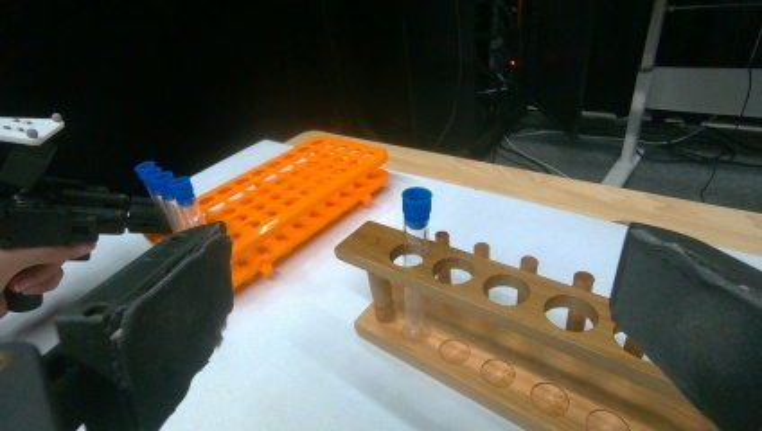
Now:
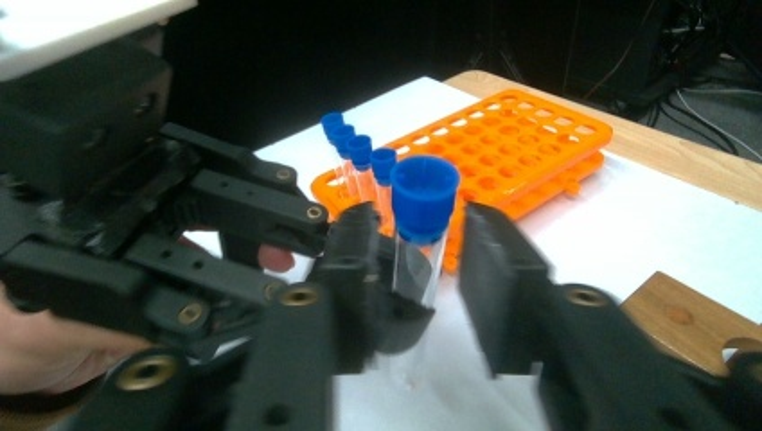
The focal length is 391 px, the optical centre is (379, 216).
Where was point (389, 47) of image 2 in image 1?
[253, 127]
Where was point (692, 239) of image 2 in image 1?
[447, 217]
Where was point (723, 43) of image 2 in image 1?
[526, 98]
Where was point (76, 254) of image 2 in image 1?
out of view
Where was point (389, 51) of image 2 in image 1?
[254, 130]
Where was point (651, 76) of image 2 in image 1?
[480, 127]
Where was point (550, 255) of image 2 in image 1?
hidden
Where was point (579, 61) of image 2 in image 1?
[422, 121]
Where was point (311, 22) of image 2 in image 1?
[170, 110]
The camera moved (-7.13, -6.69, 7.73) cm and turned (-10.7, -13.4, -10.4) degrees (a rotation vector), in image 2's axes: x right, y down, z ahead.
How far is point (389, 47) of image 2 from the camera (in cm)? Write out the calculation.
Match in image 1: (253, 127)
Lens distortion: small
Without the rotation = (253, 127) rotated by (10.7, 13.4, 10.4) degrees = (368, 38)
Parallax in x = 368 - 389 = -21 px
Pixels from centre = 368 - 379 = -11 px
Depth = (focal length * move right - pixels from centre * move ahead) / parallax = (391 * (-7.13) - (-11) * 7.73) / (-21) = (-2787.83 - (-85.03)) / (-21) = -2702.8 / (-21) = 128.7 cm
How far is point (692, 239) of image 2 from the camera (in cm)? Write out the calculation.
Match in image 1: (447, 217)
Lens distortion: small
Without the rotation = (447, 217) rotated by (10.7, 13.4, 10.4) degrees = (554, 163)
Parallax in x = 554 - 692 = -138 px
Pixels from centre = 554 - 379 = 175 px
Depth = (focal length * move right - pixels from centre * move ahead) / parallax = (391 * (-7.13) - 175 * 7.73) / (-138) = (-2787.83 - 1352.75) / (-138) = -4140.58 / (-138) = 30.0 cm
